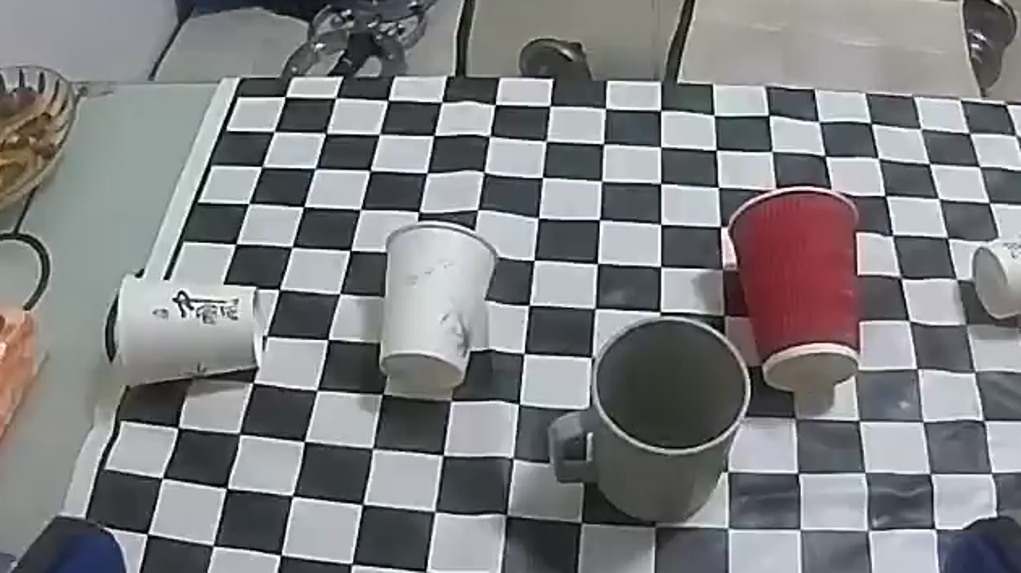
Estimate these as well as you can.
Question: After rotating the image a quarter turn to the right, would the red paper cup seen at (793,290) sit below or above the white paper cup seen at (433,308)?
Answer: below

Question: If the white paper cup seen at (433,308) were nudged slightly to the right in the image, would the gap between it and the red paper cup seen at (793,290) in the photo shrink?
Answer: yes

